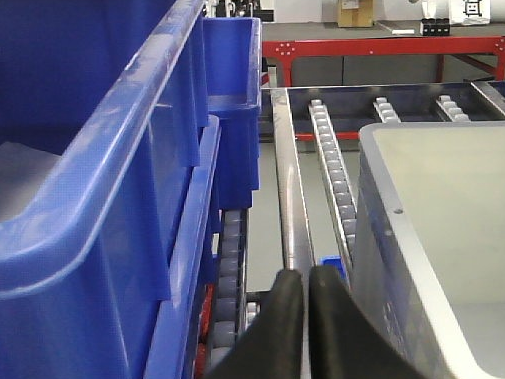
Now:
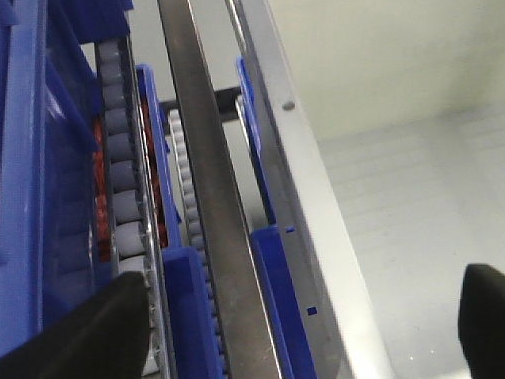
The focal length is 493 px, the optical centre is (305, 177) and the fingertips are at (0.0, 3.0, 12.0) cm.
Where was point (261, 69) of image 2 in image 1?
[379, 190]
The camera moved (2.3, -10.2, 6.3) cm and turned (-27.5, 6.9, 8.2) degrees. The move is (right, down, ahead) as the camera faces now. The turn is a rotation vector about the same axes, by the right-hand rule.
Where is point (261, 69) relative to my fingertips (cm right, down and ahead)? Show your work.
In image 1: (379, 190)
Lens distortion: small
Without the rotation = (379, 190) rotated by (27.5, -6.9, -8.2) degrees = (306, -69)
Disparity in y = -69 - 69 = -138 px
Pixels from centre = -69 - 177 = -246 px
Depth = (focal length * move down - pixels from centre * move ahead) / disparity = (493 * (-10.2) - (-246) * 6.3) / (-138) = (-5028.6 - (-1549.8)) / (-138) = -3478.8 / (-138) = 25.2 cm
Right of the camera = (x - centre x) * depth / focal length = (261 - 305) * 25.2 / 493 = -2.2 cm
Down from the camera = (y - centre y) * depth / focal length = (69 - 177) * 25.2 / 493 = -5.5 cm
From the fingertips = (right, down, depth) - fingertips = (-2.2, -5.5, 25.2) - (0.0, 3.0, 12.0) = (-2.2, -8.5, 13.2) cm
If I closed now, would that point be between the fingertips? no
